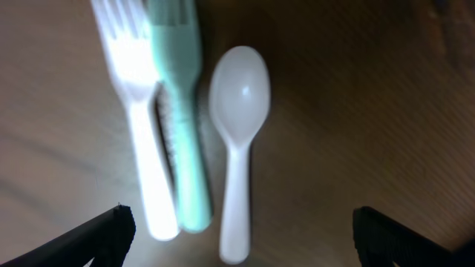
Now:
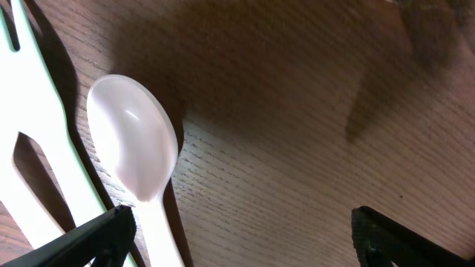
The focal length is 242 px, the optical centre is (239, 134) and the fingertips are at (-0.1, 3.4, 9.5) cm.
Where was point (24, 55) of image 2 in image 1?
[189, 27]
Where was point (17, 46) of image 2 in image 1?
[185, 21]
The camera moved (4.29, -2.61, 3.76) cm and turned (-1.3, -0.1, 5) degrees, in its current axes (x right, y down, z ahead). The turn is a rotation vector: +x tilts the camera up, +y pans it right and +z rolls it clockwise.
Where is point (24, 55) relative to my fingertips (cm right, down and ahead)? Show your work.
Same point in image 1: (189, 27)
Lens distortion: small
Without the rotation = (189, 27) rotated by (1.3, 0.1, -5) degrees = (179, 25)
Shift in x = 179 − 24 = 155 px
Pixels from centre = 179 − 239 = -60 px
Depth = (focal length × move right − pixels from centre × move ahead) ÷ shift = (242 × 4.29 − (-60) × 3.76) ÷ 155 = (1038.18 − (-225.6)) ÷ 155 = 1263.78 ÷ 155 = 8.2 cm
Right of the camera = (x − centre x) × depth ÷ focal length = (24 − 239) × 8.2 ÷ 242 = -7.3 cm
Down from the camera = (y − centre y) × depth ÷ focal length = (55 − 134) × 8.2 ÷ 242 = -2.7 cm
Offset = (right, down, depth) − fingertips = (-7.3, -2.7, 8.2) − (-0.1, 3.4, 9.5) = (-7.2, -6.1, -1.3) cm
Would the fingertips close on that exact spot? no
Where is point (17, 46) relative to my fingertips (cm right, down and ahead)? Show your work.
Same point in image 1: (185, 21)
Lens distortion: small
Without the rotation = (185, 21) rotated by (1.3, 0.1, -5) degrees = (175, 19)
Shift in x = 175 − 17 = 158 px
Pixels from centre = 175 − 239 = -64 px
Depth = (focal length × move right − pixels from centre × move ahead) ÷ shift = (242 × 4.29 − (-64) × 3.76) ÷ 158 = (1038.18 − (-240.64)) ÷ 158 = 1278.82 ÷ 158 = 8.1 cm
Right of the camera = (x − centre x) × depth ÷ focal length = (17 − 239) × 8.1 ÷ 242 = -7.4 cm
Down from the camera = (y − centre y) × depth ÷ focal length = (46 − 134) × 8.1 ÷ 242 = -2.9 cm
Offset = (right, down, depth) − fingertips = (-7.4, -2.9, 8.1) − (-0.1, 3.4, 9.5) = (-7.3, -6.3, -1.4) cm
Would the fingertips close on that exact spot? no
